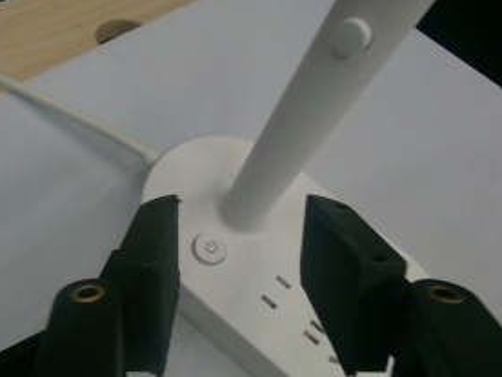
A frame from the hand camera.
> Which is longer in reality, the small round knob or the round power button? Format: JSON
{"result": "round power button"}
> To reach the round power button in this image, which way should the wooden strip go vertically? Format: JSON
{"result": "down"}
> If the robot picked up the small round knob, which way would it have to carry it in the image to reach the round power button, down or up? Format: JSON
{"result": "down"}
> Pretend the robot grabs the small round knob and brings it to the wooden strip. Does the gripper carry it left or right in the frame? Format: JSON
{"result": "left"}
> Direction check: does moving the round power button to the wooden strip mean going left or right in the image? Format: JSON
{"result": "left"}
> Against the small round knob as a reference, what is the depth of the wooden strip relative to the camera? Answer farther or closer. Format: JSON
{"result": "farther"}
